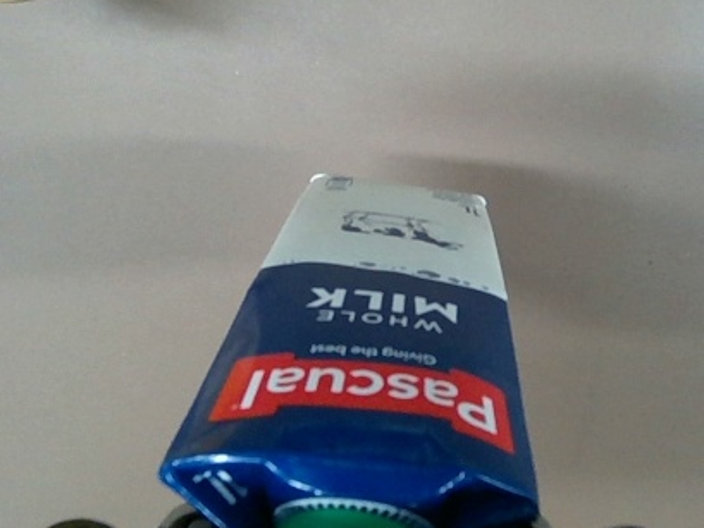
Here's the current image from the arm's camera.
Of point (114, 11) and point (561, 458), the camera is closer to point (114, 11).
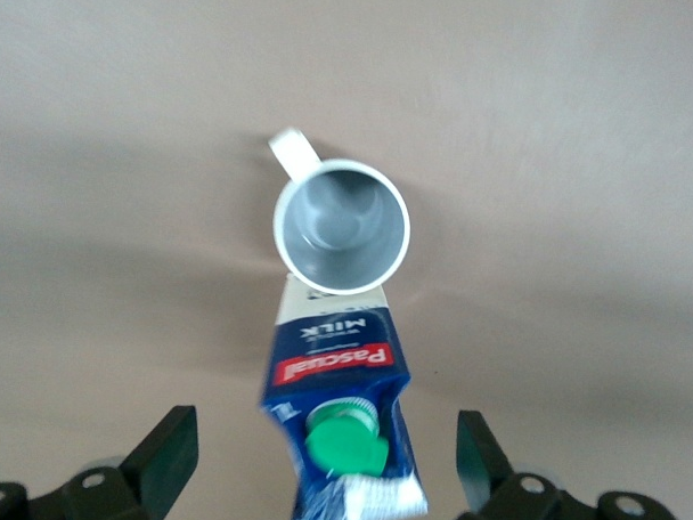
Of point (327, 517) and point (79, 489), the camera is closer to point (79, 489).
